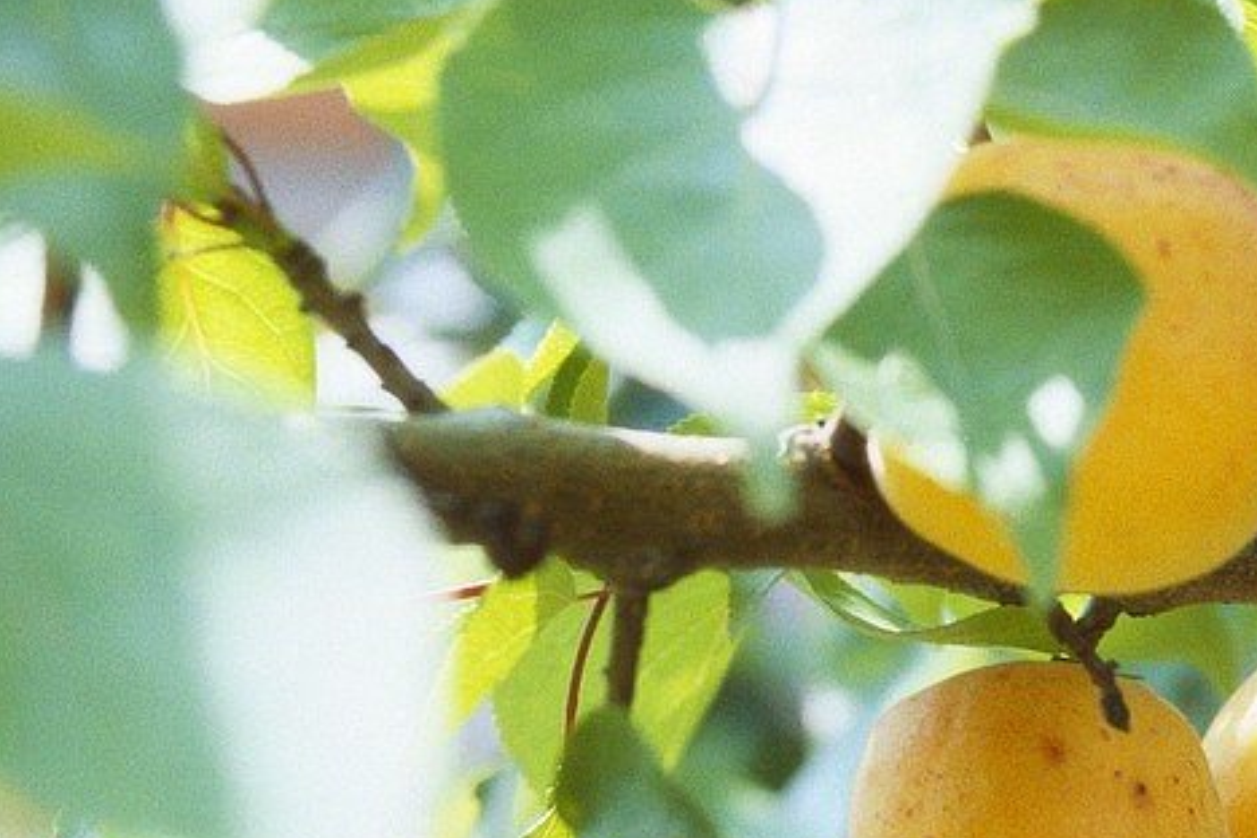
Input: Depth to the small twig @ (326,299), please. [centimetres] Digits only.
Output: 44.1
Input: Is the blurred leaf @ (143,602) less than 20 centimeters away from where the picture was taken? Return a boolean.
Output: False
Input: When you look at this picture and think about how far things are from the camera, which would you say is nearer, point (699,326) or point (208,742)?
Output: point (208,742)
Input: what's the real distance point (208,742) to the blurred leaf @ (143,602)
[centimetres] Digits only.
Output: 1.4
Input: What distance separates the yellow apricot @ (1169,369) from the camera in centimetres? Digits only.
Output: 38.5
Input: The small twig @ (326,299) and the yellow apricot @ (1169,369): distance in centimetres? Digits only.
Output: 11.3
